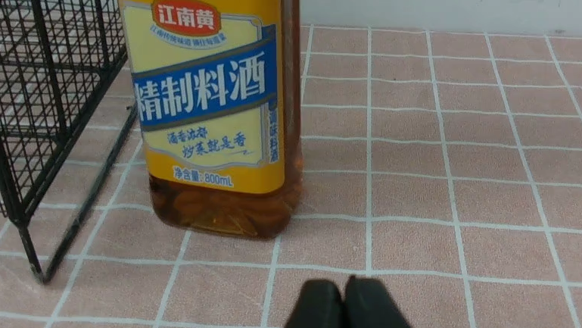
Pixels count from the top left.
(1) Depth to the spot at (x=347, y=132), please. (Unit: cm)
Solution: around 46.0cm
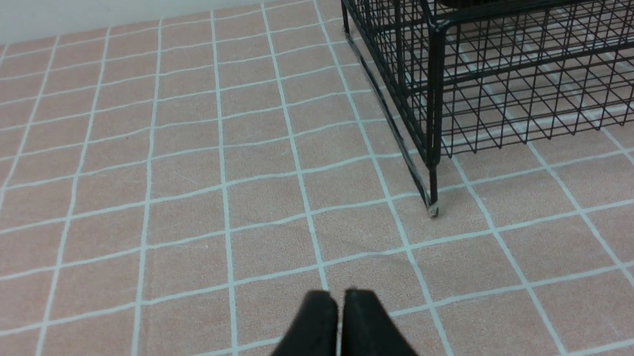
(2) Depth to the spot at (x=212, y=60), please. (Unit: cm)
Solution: around 50.4cm
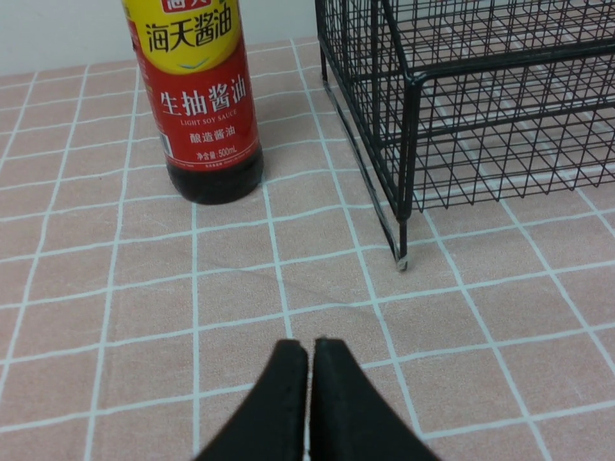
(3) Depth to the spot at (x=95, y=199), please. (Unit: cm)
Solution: around 40.1cm
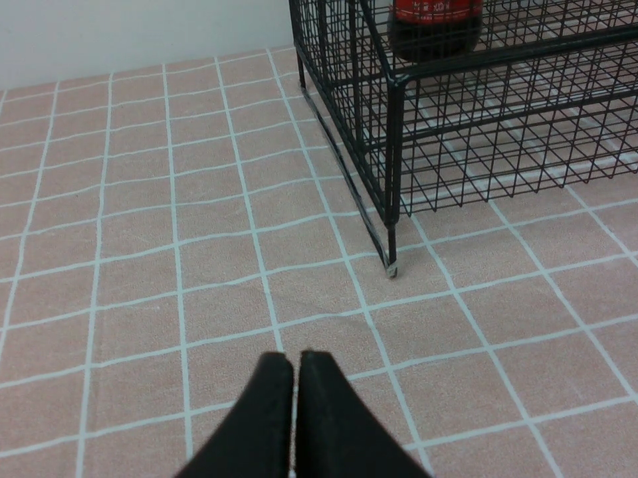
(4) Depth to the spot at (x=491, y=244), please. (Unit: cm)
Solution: around 34.7cm
